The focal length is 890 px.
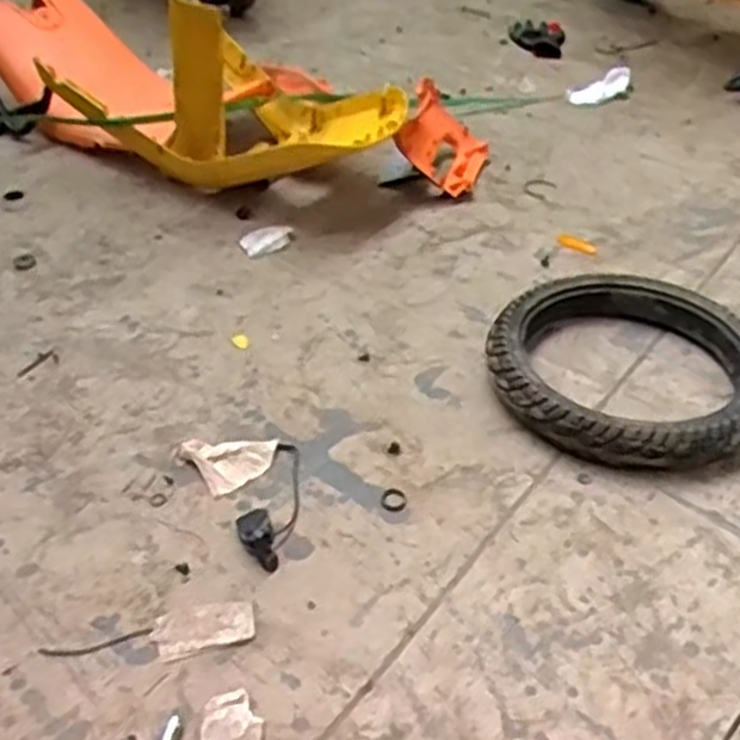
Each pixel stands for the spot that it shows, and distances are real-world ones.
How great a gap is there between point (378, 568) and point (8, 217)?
885 mm

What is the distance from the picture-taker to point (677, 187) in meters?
1.60

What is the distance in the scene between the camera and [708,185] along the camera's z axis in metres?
1.61

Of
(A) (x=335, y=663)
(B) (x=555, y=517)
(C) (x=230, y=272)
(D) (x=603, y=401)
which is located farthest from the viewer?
(C) (x=230, y=272)

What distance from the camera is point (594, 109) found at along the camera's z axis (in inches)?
73.08

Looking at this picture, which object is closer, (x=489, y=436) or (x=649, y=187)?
(x=489, y=436)

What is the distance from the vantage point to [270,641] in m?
0.90

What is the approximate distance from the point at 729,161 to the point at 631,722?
1190 millimetres

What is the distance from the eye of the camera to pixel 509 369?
1124 mm

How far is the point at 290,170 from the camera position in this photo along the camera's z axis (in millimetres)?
1571

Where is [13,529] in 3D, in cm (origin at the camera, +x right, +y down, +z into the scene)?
(-40.0, 17.9, 98.6)

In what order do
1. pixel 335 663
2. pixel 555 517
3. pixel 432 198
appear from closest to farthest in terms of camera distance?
pixel 335 663 → pixel 555 517 → pixel 432 198

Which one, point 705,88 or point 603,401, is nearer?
point 603,401

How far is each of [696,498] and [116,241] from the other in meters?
0.92

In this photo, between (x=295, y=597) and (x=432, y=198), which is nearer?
(x=295, y=597)

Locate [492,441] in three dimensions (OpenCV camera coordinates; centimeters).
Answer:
(15.3, 8.9, 111.2)

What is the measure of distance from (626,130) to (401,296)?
2.352 ft

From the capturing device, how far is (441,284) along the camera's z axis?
1.36 m

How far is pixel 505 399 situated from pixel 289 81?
3.223 ft

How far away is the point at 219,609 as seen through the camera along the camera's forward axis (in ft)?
3.01

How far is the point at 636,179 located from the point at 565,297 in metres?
0.47

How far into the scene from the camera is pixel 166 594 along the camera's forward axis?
0.93m

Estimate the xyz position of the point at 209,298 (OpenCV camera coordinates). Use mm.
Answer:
(-239, -106, 1311)
